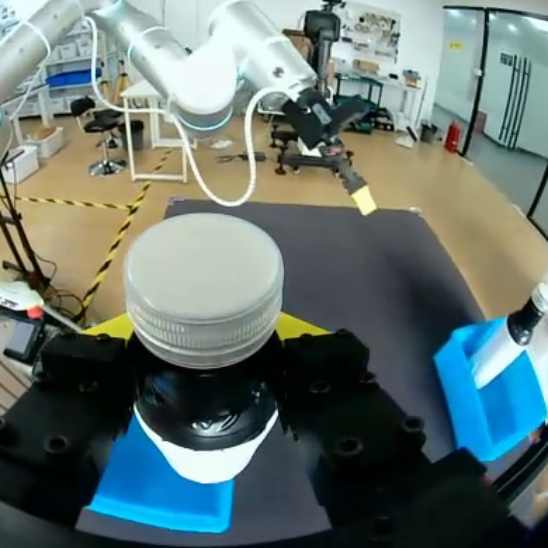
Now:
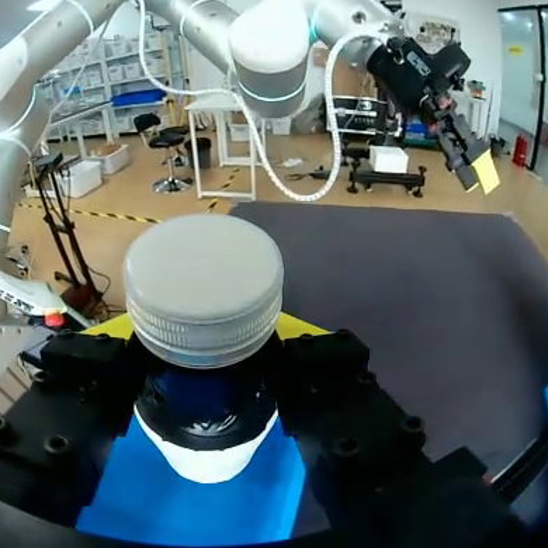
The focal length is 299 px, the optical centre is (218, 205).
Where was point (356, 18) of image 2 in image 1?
[276, 73]
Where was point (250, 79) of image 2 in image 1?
[187, 115]
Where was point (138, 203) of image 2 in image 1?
[75, 186]
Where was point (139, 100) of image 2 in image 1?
[74, 81]
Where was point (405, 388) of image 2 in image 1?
hidden
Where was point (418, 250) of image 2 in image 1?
[324, 242]
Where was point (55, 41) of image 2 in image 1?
[17, 66]
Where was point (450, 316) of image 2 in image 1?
[347, 296]
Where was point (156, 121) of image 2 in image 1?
[91, 104]
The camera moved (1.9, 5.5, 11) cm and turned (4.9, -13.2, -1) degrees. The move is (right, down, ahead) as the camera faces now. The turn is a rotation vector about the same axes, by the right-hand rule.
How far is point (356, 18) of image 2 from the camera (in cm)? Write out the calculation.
Same point in image 1: (276, 73)
Lens distortion: too large to triangulate
Depth ~ 25.4 cm
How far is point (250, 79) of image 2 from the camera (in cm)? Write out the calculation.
Same point in image 1: (187, 115)
Lens distortion: too large to triangulate
Depth ~ 34.6 cm
